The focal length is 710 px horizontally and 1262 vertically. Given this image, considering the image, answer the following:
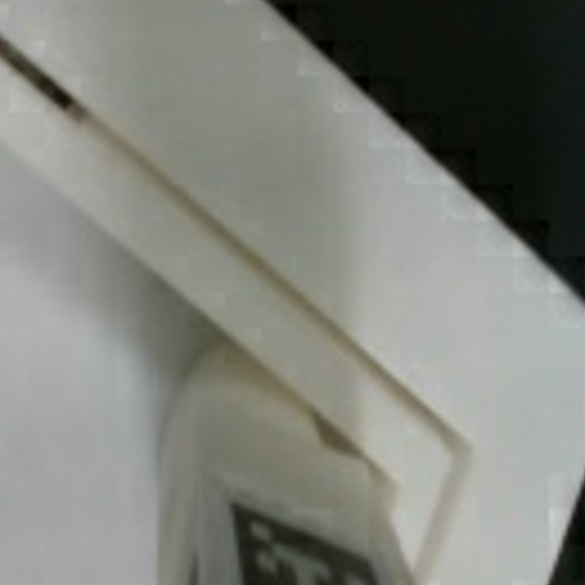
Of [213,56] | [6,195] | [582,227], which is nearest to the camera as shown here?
[213,56]

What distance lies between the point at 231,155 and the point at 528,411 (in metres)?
0.057

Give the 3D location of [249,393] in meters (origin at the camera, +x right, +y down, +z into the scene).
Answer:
(-0.008, 0.010, 0.128)

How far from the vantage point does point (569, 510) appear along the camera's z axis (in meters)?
0.129

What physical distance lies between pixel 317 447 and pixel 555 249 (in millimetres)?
61

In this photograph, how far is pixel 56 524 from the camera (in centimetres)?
13.9

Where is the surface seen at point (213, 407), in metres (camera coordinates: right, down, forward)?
(-0.013, 0.011, 0.120)

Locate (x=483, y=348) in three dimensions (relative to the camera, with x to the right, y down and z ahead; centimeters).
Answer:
(3.2, 0.5, 12.3)

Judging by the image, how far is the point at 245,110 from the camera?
0.364ft

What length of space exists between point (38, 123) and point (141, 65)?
0.054ft

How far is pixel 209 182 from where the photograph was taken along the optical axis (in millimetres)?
112

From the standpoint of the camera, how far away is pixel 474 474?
0.411 feet

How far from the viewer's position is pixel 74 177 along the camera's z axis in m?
0.108

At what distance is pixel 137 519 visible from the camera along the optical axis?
0.466 feet

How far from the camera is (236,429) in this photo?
11.5cm

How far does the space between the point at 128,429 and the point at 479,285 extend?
0.068 metres

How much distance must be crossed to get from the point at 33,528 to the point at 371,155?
7.9 centimetres

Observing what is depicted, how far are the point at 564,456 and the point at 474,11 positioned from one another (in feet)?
0.166

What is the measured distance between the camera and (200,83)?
0.359 ft

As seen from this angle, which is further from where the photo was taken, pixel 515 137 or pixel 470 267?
pixel 515 137

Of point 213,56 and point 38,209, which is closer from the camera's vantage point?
point 213,56

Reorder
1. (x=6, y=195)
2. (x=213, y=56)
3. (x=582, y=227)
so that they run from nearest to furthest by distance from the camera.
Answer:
1. (x=213, y=56)
2. (x=6, y=195)
3. (x=582, y=227)

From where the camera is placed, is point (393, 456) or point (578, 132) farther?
point (578, 132)
